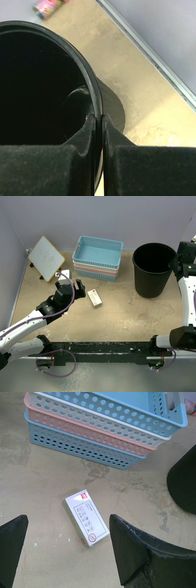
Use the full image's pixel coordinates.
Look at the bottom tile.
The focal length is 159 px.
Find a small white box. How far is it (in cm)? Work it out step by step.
Pixel: (86, 522)
Endpoints: (73, 495), (98, 541)
Apparent size = √((98 − 73)² + (541 − 495)²) = 52 px
Physical size ≈ 11.0 cm
Depth = focal length × physical size ÷ apparent size = 159 × 11.0 ÷ 52 = 33.6 cm
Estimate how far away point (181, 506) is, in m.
0.458
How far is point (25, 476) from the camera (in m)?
0.365
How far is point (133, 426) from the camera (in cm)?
29.6
